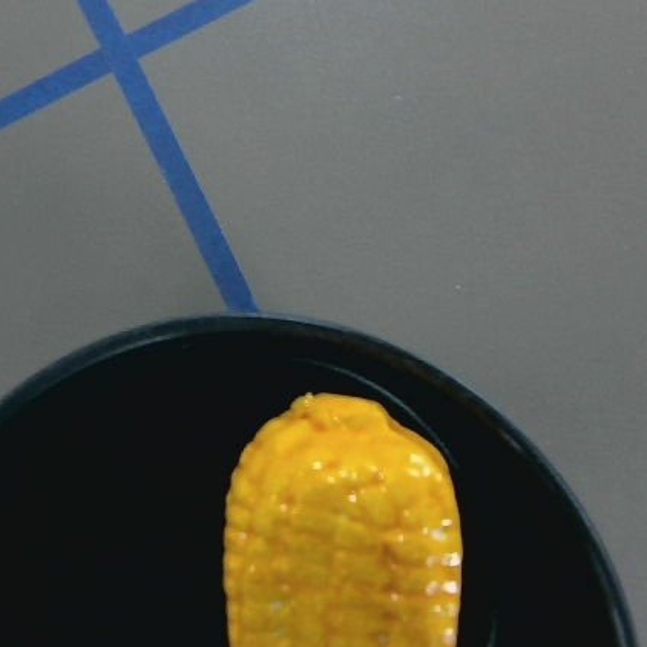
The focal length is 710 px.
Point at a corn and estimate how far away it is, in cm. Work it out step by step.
Location: (344, 541)
Opposite edges: (224, 528), (460, 528)
Apparent size = 460 − 224 = 236 px
Physical size ≈ 5.4 cm
Depth = focal length × physical size / apparent size = 710 × 5.4 / 236 = 16.2 cm
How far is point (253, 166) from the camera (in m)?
0.250
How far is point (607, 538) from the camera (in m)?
0.235
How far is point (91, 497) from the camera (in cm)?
22.3
